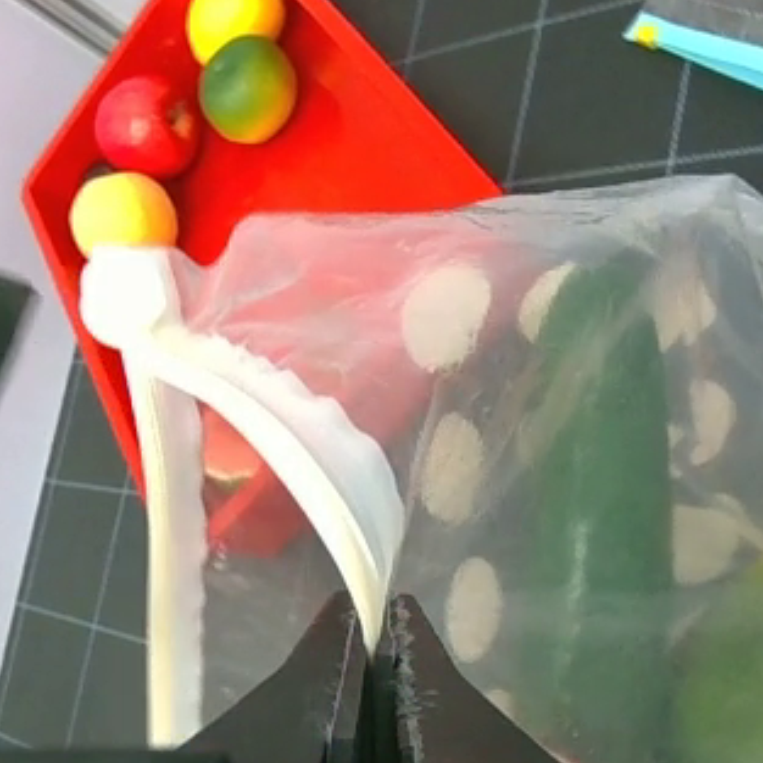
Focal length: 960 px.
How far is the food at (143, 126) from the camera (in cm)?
73.4
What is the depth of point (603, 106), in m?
0.55
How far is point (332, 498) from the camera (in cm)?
12.2
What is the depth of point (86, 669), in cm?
73.7
